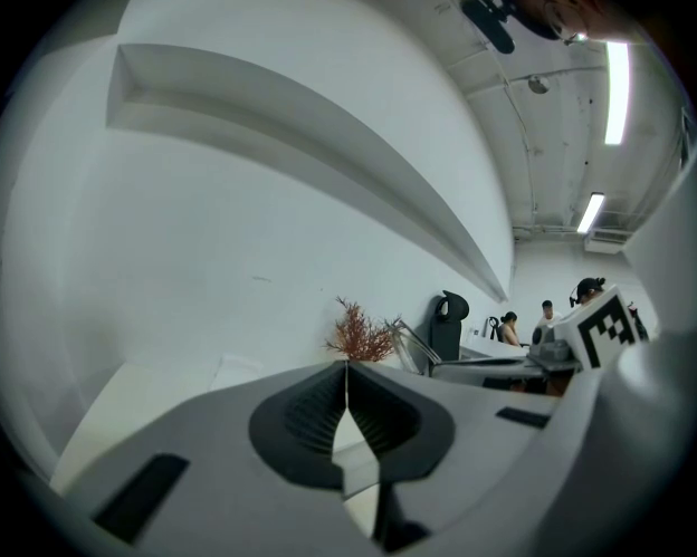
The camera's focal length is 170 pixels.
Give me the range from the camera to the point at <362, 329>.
49.1 centimetres
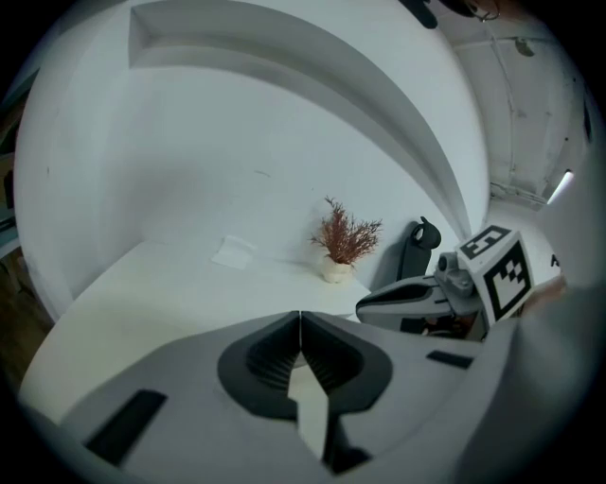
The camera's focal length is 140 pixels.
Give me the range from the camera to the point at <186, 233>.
36.3 centimetres
